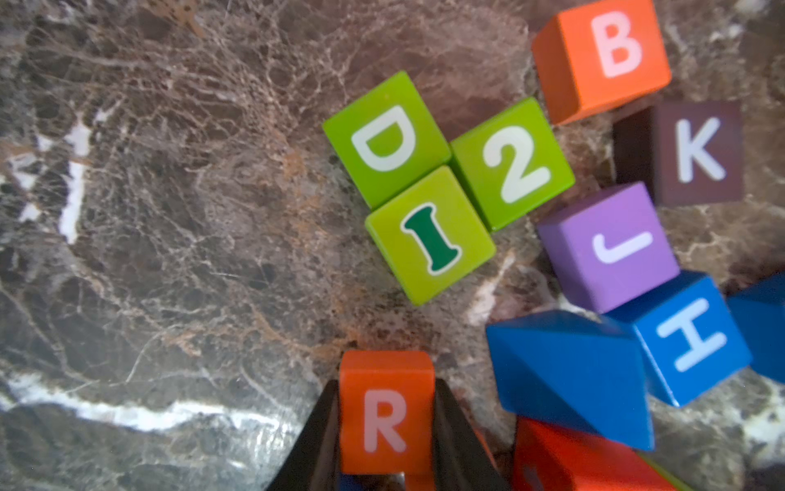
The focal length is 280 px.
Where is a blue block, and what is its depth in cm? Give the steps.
Location: (568, 363)
Edge pixels: (560, 425), (589, 320)
Size in pixels = sqrt((589 - 560)**2 + (425 - 320)**2) = 109 px
Actual size ~ 3.2 cm
Depth = focal length * actual size / size in pixels = 280 * 3.2 / 109 = 8.2 cm
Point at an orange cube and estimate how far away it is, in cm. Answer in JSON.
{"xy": [598, 48], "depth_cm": 8.4}
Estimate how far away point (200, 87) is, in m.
0.097
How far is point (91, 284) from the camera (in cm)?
9.6
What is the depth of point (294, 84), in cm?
9.7
